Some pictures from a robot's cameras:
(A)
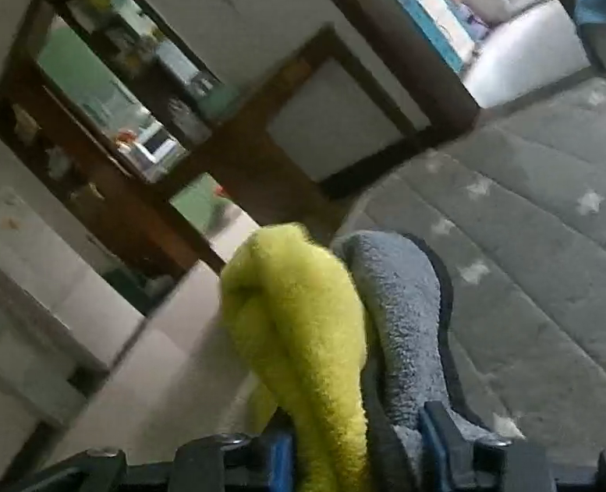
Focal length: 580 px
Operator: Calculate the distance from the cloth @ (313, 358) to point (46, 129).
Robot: 13.4 feet
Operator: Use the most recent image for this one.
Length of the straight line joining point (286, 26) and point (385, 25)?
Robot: 1.4 feet
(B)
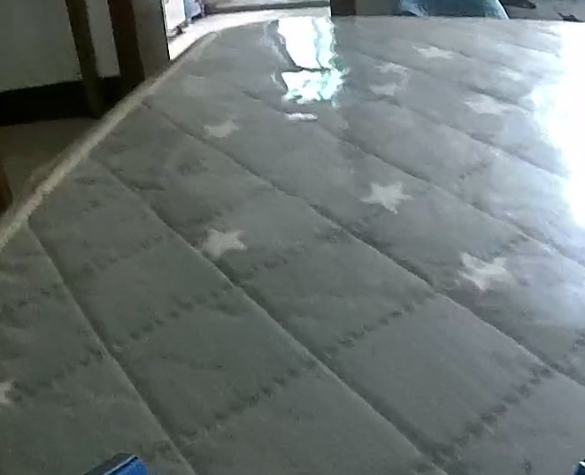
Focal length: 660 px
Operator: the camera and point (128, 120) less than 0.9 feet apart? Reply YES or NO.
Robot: NO
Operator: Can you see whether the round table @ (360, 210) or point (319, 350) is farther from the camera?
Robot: The round table @ (360, 210)
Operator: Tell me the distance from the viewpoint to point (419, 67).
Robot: 1.4 feet
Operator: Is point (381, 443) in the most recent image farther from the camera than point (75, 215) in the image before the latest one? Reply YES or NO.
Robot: NO
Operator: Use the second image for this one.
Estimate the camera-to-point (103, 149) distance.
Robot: 1.2 feet
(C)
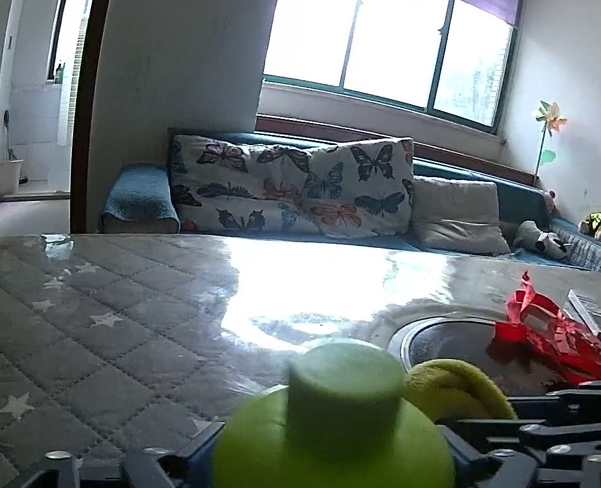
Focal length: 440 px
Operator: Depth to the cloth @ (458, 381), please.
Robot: 0.6 feet
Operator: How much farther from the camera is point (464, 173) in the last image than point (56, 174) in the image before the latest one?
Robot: 6.5 feet
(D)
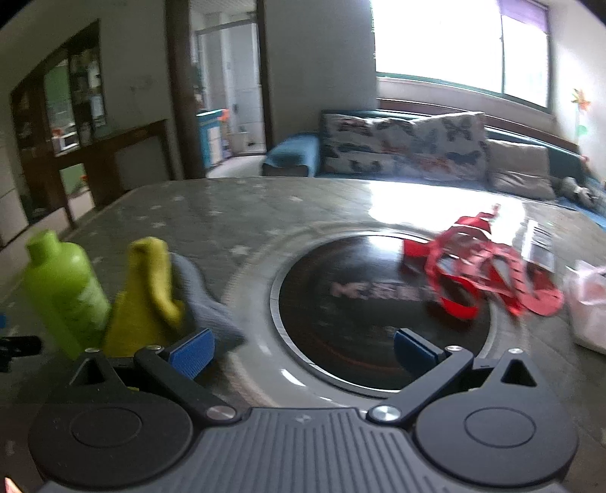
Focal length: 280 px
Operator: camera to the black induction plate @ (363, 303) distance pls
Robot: 0.8 feet
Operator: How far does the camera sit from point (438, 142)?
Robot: 4.7 feet
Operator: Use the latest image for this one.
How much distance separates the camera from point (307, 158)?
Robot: 4.0 feet
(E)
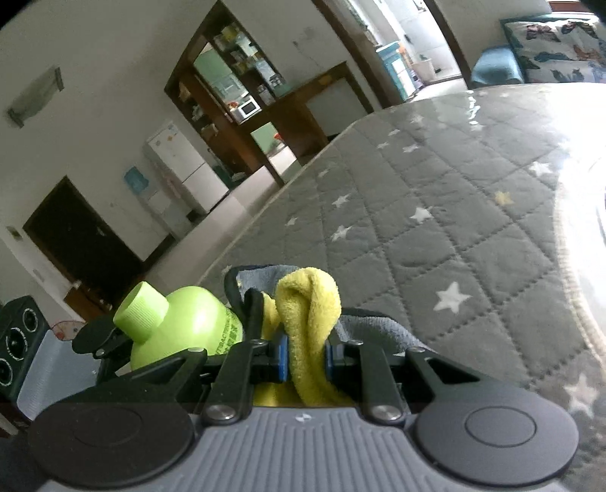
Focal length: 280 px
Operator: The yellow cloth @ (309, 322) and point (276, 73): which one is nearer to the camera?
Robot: The yellow cloth @ (309, 322)
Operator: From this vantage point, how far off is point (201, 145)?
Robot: 12.1 feet
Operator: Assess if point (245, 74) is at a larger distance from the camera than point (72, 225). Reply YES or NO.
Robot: NO
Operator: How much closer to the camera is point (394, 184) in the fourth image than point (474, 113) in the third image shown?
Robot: 8.4 feet
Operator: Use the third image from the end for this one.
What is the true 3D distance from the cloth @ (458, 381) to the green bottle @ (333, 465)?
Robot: 0.4 feet
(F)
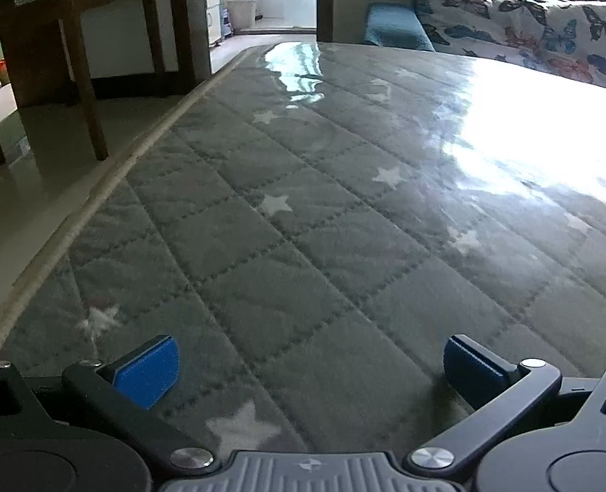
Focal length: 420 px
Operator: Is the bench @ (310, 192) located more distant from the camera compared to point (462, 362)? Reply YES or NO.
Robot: YES
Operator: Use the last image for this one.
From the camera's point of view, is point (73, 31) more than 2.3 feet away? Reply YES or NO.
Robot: YES
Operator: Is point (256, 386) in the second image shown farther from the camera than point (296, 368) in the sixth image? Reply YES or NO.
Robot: YES
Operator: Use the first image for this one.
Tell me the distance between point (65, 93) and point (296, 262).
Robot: 13.4 feet
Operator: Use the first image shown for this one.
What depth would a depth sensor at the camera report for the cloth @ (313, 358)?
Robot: 0.4 feet
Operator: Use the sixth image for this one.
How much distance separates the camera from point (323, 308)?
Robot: 0.6 feet
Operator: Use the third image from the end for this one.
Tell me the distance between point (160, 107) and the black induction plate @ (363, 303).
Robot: 7.7 feet
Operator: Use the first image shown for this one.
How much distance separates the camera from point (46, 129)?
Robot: 12.1 feet
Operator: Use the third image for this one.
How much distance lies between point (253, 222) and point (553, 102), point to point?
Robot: 7.4 feet
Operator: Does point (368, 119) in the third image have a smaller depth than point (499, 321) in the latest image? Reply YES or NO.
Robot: NO
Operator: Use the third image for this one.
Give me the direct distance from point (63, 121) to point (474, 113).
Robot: 10.4 feet
